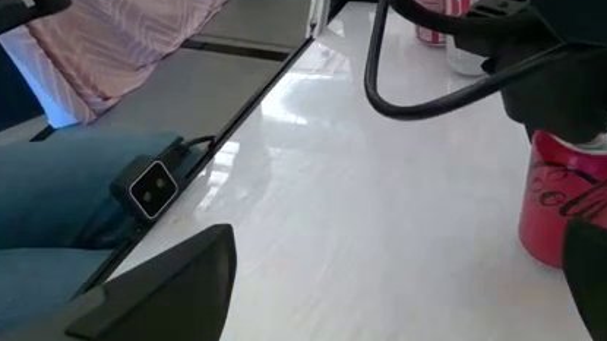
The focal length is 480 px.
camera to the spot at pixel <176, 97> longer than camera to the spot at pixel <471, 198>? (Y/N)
Y

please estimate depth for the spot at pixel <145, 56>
2212 mm or so.

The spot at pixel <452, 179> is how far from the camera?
Close to 433 mm.

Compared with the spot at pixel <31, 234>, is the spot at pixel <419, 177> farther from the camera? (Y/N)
N

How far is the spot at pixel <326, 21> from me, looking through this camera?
It's about 681 mm away.

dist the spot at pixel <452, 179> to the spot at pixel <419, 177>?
roughly 32 mm

